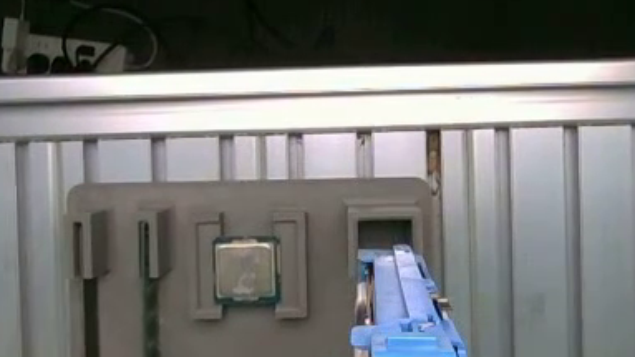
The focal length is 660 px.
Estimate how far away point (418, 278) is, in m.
0.198
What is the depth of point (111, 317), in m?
0.370
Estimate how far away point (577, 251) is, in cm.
38.5
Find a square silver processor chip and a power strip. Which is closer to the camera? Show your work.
Square silver processor chip: at (246, 261), depth ≈ 36.1 cm
Power strip: at (27, 53), depth ≈ 120.2 cm
Compare the depths: 36.1 < 120.2
Closer to the camera: square silver processor chip
